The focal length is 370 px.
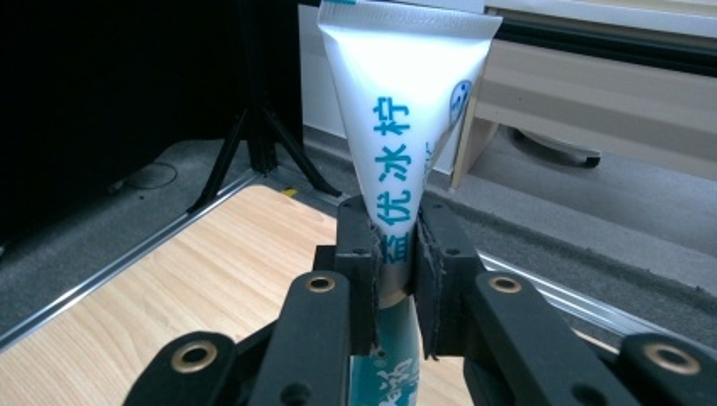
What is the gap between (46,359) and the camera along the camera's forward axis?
1.060 ft

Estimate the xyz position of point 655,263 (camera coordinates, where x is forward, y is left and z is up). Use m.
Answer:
(1.209, -0.986, -0.200)

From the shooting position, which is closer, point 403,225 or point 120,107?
point 403,225

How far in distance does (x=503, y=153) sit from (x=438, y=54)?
1772mm

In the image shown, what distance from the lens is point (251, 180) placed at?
62.31 inches

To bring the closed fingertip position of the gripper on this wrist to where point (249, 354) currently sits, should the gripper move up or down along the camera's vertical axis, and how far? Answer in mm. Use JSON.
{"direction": "down", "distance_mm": 20}

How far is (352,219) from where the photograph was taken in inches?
3.60

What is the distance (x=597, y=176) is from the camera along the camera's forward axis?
1.58m

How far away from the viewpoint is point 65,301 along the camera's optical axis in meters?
1.09

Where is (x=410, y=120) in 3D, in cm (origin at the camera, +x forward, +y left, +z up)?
(8.4, -1.2, 1.9)

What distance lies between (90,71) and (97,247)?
1.903ft

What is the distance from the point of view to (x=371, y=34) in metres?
0.08

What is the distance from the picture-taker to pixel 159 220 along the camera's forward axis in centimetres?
136.9

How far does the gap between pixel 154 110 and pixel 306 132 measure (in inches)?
25.99

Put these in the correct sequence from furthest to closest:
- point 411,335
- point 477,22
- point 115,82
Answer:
point 115,82 → point 411,335 → point 477,22

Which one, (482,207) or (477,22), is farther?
(482,207)

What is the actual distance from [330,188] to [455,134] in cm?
52.7

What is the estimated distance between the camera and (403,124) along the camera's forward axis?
84 mm

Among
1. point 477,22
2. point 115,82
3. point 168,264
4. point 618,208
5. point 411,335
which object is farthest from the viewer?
point 618,208

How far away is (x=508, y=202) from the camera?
1.44 meters

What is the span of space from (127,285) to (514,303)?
1.396 ft

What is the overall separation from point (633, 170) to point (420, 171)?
1.96 metres

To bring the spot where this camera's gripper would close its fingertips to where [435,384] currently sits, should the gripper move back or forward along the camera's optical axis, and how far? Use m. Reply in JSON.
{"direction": "forward", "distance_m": 0.197}

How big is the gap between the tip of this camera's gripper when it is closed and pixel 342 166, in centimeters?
157.4

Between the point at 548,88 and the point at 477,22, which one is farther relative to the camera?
the point at 548,88

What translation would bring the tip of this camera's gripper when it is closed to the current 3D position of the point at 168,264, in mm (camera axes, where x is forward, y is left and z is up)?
(295, 220, -63)

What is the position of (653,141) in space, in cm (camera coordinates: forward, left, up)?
(104.9, -85.1, 17.7)
